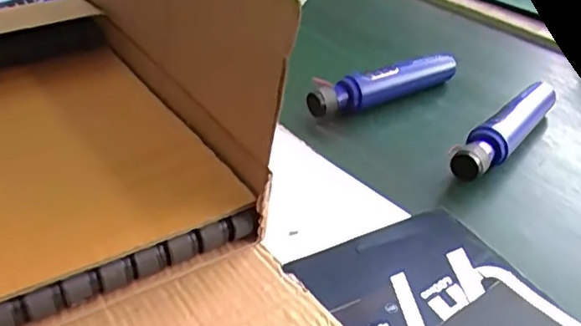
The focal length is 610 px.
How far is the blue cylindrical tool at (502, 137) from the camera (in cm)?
60.7
